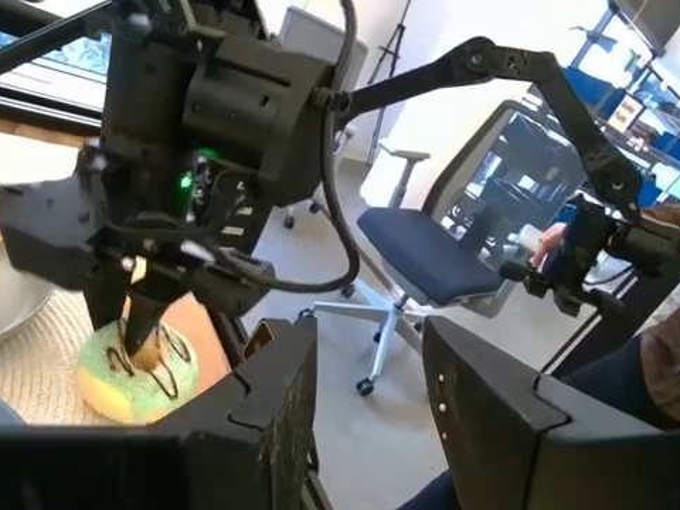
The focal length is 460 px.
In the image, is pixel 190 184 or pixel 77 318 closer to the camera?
pixel 190 184

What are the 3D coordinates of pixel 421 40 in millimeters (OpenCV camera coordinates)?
(526, -1389, 2981)

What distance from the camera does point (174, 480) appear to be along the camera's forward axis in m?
0.035

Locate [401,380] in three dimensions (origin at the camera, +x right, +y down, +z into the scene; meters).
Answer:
(0.227, 0.463, 1.693)

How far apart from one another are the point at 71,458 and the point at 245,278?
244mm

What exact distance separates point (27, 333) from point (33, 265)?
0.349ft

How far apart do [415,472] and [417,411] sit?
0.862 ft

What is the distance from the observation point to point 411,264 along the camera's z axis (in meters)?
1.403

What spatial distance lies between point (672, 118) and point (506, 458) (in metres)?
3.799

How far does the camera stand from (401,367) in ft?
5.786

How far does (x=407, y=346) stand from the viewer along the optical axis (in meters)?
1.914

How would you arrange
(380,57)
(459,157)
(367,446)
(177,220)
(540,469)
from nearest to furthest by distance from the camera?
(540,469) < (177,220) < (367,446) < (459,157) < (380,57)

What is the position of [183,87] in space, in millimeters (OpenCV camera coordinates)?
(-84, -90, 243)

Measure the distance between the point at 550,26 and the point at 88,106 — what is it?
3162 mm

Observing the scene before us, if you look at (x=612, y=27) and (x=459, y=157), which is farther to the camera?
(x=612, y=27)

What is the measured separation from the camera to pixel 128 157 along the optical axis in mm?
251

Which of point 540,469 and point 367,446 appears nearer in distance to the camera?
point 540,469

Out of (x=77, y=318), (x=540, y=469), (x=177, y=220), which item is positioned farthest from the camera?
(x=77, y=318)

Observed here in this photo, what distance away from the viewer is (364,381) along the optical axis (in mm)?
1574

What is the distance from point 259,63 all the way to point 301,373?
0.645 feet

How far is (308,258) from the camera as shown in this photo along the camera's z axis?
220.4 cm

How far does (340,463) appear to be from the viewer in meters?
1.259

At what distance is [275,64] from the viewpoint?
0.759 ft
